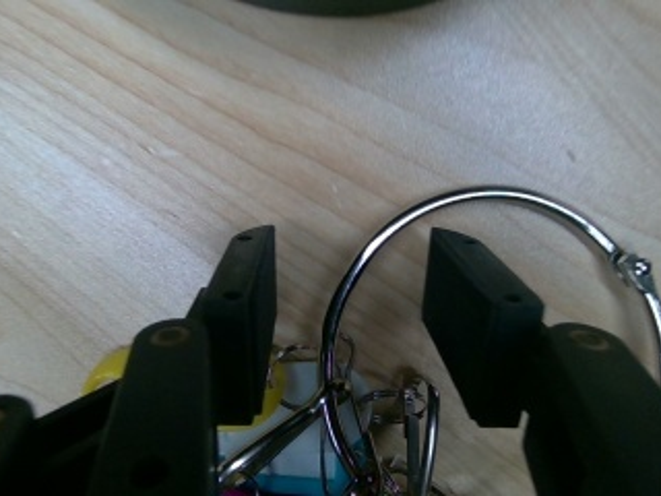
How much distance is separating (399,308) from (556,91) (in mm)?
64

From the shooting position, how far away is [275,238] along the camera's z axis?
0.358 ft

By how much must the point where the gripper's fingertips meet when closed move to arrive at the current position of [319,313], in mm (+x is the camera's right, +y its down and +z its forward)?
(-8, 10, 1)

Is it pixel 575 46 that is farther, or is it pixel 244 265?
pixel 575 46

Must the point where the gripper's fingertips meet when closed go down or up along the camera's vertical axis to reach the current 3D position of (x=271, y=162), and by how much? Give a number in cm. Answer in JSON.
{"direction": "up", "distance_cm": 2.7}

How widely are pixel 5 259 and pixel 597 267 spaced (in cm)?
14.8

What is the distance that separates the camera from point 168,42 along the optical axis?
0.330 feet

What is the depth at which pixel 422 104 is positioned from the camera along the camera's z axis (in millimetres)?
106

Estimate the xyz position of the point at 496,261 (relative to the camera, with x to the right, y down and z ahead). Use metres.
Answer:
(0.030, 0.002, 0.083)

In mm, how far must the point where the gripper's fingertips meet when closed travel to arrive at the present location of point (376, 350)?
21

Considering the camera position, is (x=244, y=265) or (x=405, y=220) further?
(x=405, y=220)

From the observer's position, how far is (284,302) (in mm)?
113

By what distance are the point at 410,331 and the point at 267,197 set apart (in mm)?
49

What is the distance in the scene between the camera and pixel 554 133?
0.109 metres

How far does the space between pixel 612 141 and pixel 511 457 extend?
0.282ft

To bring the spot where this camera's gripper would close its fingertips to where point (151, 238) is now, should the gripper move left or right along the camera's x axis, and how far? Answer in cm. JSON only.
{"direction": "left", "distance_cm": 4.9}

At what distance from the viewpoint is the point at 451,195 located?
0.358 feet

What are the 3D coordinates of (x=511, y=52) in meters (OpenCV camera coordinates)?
(0.042, -0.045, 0.105)

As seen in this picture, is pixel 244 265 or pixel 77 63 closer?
pixel 244 265

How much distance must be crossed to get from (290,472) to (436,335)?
0.055m

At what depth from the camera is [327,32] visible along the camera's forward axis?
4.02 inches

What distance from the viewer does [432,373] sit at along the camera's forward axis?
118 mm

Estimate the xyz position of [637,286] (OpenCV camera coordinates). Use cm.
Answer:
(7.6, 1.0, 11.4)

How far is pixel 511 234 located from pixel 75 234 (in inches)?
4.21

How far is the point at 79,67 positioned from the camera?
0.100 meters
